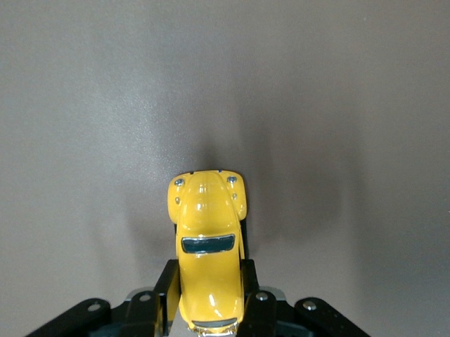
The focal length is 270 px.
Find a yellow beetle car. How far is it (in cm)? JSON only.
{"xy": [207, 203], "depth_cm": 15.4}
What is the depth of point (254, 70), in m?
0.169
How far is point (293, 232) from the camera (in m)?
0.183
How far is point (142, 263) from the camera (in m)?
0.180
